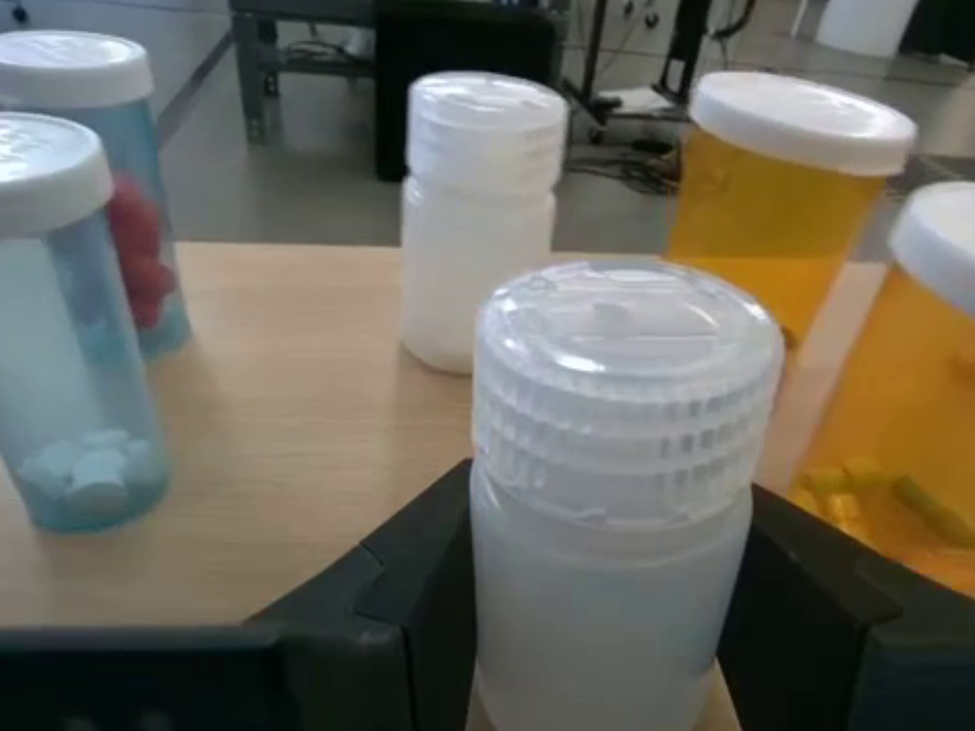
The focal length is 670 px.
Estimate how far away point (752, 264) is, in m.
0.145
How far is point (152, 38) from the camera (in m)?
3.476
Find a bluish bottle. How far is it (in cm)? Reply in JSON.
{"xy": [58, 73], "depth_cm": 11.5}
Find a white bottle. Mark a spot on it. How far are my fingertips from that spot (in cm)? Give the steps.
Where the fingertips would meet: at (590, 490), depth ≈ 11.0 cm
White bottle: at (487, 121), depth ≈ 12.9 cm
Forward = object depth − fingertip depth = 12.9 − 11.0 = 1.9 cm
Right of the fingertips ≈ -1.8 cm
Down from the fingertips ≈ -6.7 cm
Total distance = √(forward² + right² + down²) = √(1.9² + (-1.8)² + (-6.7)²) = 7.2 cm
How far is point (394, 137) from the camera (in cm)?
232.6
